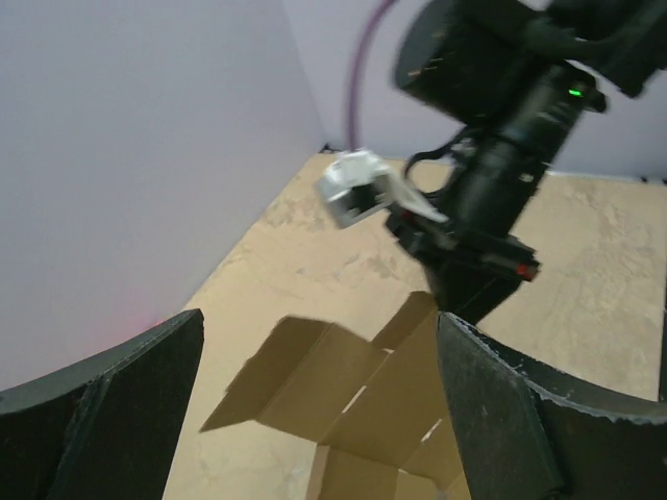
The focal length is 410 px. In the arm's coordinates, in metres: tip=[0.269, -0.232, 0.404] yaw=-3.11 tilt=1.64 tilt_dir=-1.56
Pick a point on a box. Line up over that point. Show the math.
Box: pixel (367, 400)
Spot straight below the gripper: below the picture
Offset right in the picture ≈ -0.024 m
Offset up in the picture ≈ 0.066 m
Picture right, in the arm's axes = (cos(yaw), sin(yaw)) = (cos(-3.11), sin(-3.11)) = (-1.000, -0.032)
Picture up, in the arm's axes = (-sin(yaw), cos(yaw)) = (0.032, -1.000)
Move = offset right × picture right + offset up × picture up = -0.024 × (-1.000, -0.032) + 0.066 × (0.032, -1.000) = (0.026, -0.065) m
Goal = tip + move = (0.269, -0.232) + (0.026, -0.065) = (0.295, -0.297) m
Distance to move = √(0.026² + (-0.065)²) = 0.070 m
Lined up already (within 0.02 m)? 0.070 ≥ 0.02, so no
